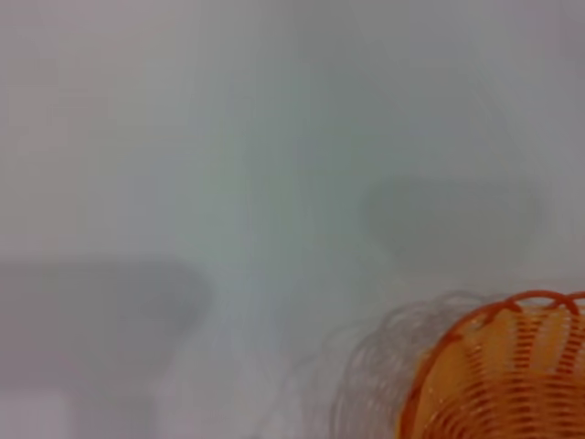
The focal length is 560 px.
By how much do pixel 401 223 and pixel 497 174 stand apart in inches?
3.03

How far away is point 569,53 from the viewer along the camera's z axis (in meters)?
0.39

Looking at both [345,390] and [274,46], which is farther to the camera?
[274,46]

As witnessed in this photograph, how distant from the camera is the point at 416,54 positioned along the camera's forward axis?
0.35m

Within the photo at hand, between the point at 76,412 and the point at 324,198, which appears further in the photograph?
the point at 324,198

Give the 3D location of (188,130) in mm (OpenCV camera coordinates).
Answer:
(-50, -47, 283)

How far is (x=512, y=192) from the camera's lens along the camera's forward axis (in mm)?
326

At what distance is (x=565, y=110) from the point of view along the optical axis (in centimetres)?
36.9

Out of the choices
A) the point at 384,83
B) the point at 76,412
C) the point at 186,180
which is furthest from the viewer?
the point at 384,83

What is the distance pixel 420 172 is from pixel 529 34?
0.517ft

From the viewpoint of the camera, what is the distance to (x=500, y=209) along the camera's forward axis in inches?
12.54

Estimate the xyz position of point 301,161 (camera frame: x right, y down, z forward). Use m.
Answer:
(0.008, -0.032, 0.294)

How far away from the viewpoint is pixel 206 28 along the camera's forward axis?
31.1 centimetres

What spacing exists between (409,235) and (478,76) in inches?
5.20

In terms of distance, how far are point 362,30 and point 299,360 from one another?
0.21 meters

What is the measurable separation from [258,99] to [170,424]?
0.17 meters

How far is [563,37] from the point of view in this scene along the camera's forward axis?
39.9cm

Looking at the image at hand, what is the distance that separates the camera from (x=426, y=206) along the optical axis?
305 millimetres

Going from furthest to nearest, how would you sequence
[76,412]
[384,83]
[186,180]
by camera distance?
[384,83]
[186,180]
[76,412]

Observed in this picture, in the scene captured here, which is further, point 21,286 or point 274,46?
point 274,46

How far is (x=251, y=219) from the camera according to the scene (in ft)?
0.89

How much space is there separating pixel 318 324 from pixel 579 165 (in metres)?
0.21

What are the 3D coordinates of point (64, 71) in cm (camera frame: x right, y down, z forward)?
(-10.9, -7.4, 27.6)
